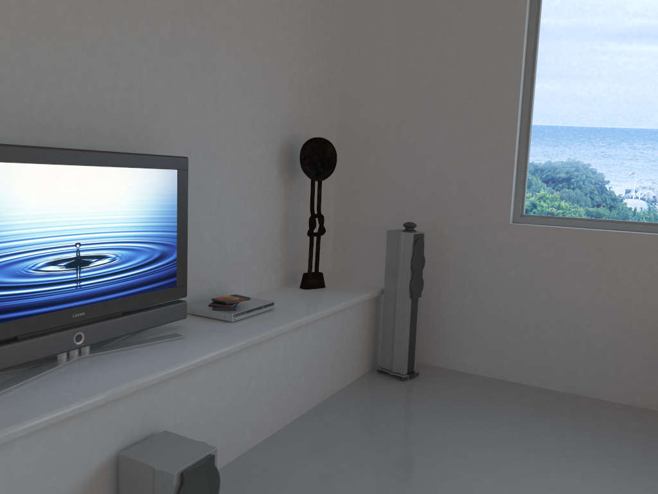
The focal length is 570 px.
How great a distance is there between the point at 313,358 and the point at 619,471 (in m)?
1.82

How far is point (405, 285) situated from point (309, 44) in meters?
1.99

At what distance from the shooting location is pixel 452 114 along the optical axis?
14.4 feet

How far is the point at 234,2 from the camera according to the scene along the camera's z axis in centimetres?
357

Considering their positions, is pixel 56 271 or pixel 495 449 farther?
pixel 495 449

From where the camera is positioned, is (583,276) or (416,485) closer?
(416,485)

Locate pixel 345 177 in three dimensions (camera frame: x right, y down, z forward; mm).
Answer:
(140, -592, 4880)

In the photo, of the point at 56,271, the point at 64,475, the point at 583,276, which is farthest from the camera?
the point at 583,276

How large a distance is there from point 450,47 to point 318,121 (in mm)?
1159

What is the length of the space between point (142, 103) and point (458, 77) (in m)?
2.44

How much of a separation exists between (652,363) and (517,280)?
3.38 ft

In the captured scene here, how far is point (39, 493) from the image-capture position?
6.57 ft

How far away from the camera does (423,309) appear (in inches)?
183

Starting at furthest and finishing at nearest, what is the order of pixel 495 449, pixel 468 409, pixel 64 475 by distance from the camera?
pixel 468 409 > pixel 495 449 > pixel 64 475

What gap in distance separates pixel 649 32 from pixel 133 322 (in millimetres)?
3742

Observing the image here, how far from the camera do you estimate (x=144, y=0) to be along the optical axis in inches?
116

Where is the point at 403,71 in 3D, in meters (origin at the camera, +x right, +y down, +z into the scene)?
(0.59, -1.40, 4.55)

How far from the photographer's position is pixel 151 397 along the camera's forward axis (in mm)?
2433

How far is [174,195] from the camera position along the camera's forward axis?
2938 millimetres

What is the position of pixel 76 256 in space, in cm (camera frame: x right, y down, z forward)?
(-109, 4, 246)

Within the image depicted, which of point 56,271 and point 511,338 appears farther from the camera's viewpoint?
point 511,338

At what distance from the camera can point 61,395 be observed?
2112 millimetres

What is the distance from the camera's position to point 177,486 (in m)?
2.14
